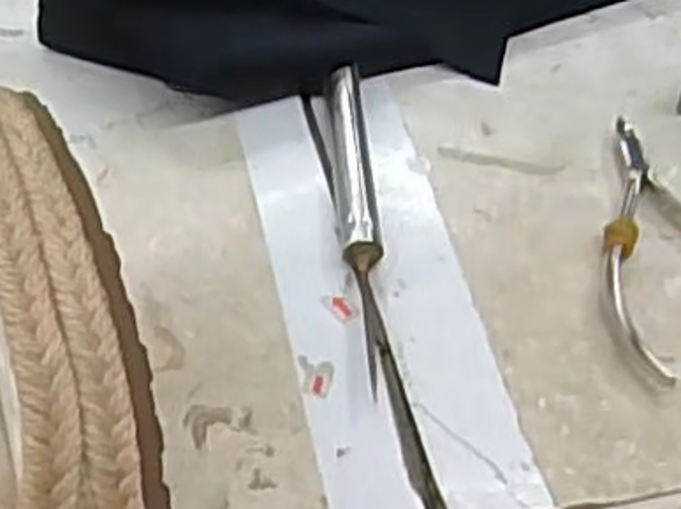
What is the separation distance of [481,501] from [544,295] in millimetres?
75

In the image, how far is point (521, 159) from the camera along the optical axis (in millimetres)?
369

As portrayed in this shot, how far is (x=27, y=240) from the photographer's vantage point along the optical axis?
0.208 m

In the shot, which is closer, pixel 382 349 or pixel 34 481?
pixel 34 481

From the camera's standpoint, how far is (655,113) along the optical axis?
386 mm

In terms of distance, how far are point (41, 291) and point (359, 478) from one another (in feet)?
0.399

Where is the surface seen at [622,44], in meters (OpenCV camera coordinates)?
(0.103, -0.077, 0.410)

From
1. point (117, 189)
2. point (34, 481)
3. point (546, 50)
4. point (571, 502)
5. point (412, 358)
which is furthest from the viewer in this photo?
point (546, 50)

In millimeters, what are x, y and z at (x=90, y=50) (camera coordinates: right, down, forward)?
(-84, -69, 370)

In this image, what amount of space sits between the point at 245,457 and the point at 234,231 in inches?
3.01

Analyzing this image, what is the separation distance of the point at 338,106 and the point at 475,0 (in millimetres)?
73

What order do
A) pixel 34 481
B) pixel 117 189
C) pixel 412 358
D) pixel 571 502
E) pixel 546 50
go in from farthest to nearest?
pixel 546 50
pixel 117 189
pixel 412 358
pixel 571 502
pixel 34 481

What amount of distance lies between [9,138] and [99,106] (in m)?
0.155

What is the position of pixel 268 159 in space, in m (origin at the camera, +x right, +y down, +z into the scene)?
(-0.024, -0.031, 0.362)

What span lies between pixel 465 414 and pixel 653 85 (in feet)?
0.513

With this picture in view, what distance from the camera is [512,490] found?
288 mm

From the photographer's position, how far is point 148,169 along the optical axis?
1.170 ft

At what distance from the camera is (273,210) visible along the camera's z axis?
0.348 m

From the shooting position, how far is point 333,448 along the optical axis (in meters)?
0.300

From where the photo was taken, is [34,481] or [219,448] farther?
[219,448]

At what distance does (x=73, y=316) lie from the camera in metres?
0.205

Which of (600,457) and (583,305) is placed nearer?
(600,457)

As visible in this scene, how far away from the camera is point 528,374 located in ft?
1.034
